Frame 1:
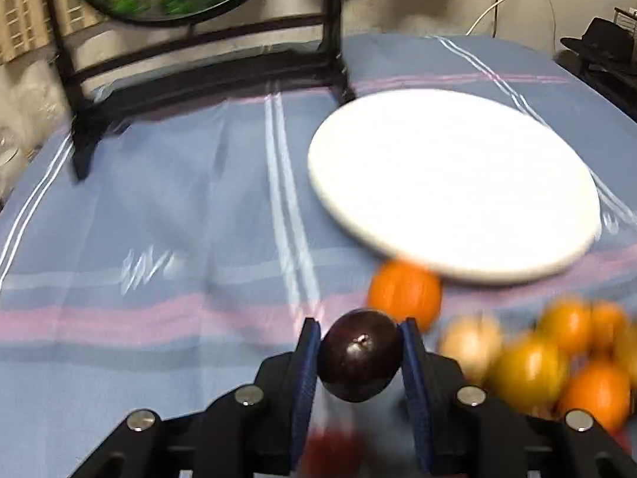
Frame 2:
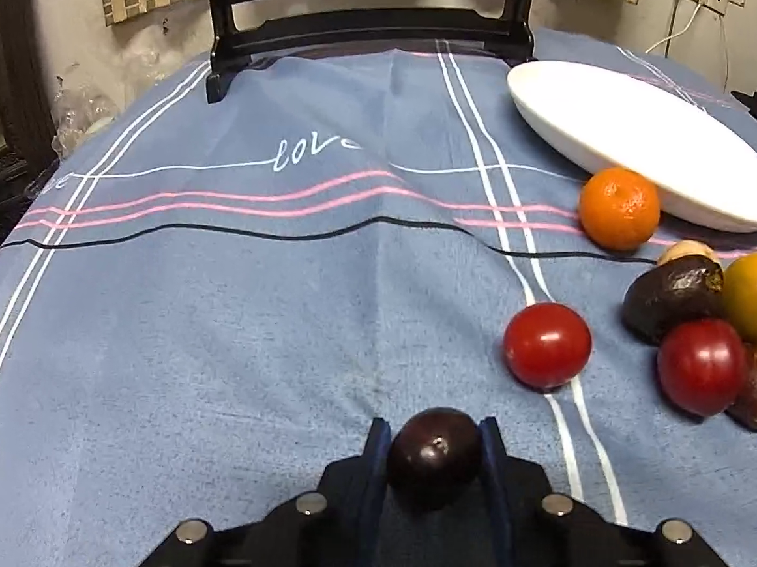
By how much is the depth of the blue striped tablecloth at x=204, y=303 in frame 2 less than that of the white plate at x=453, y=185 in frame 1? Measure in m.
0.15 m
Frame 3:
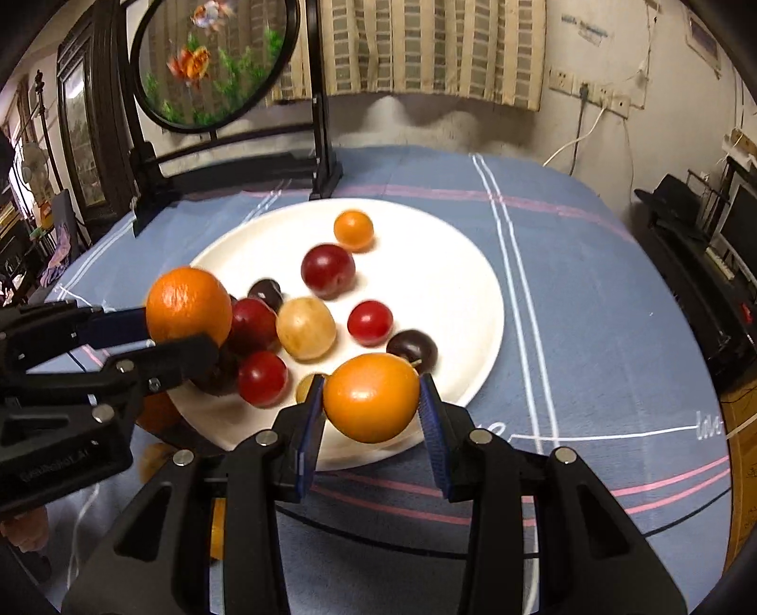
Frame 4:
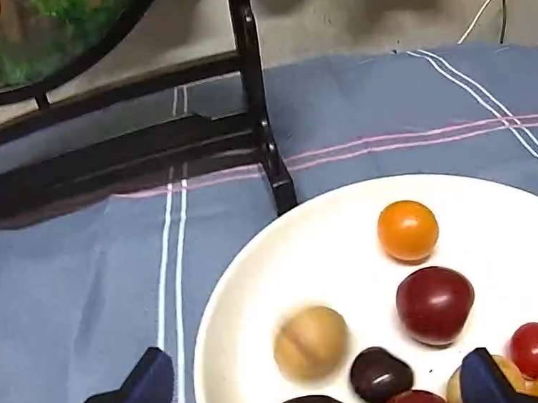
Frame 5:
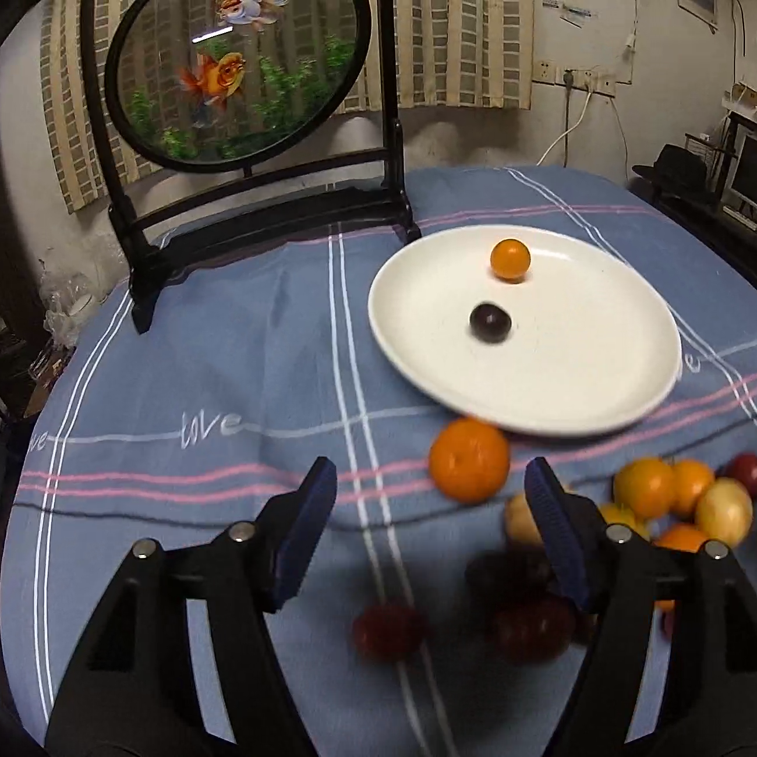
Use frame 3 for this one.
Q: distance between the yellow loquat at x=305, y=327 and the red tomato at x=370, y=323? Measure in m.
0.04 m
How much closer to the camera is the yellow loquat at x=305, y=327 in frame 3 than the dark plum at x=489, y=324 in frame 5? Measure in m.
0.09 m
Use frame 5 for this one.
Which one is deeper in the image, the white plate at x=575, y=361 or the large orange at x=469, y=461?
the white plate
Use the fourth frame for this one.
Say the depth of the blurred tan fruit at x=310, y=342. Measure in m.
0.20 m
